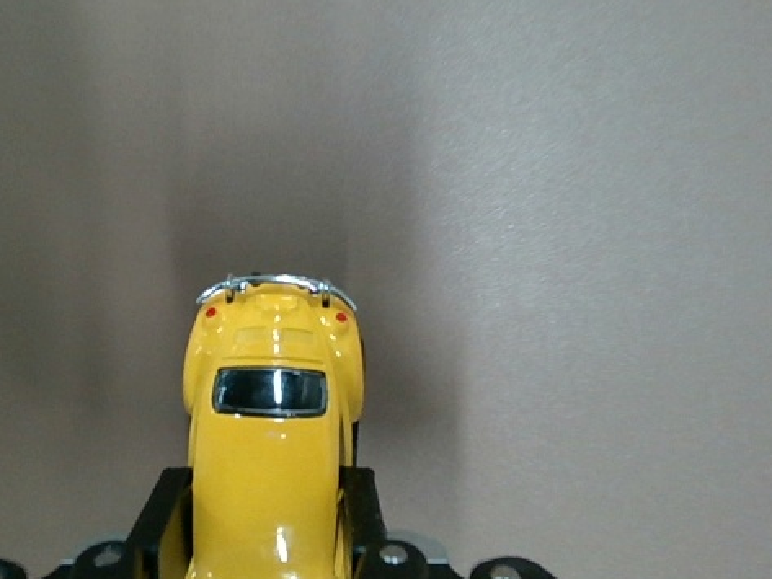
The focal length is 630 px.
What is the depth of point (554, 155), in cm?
17.6
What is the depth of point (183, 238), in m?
0.19
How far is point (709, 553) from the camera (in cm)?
18.3
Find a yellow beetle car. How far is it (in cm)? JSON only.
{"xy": [273, 362], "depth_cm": 14.4}
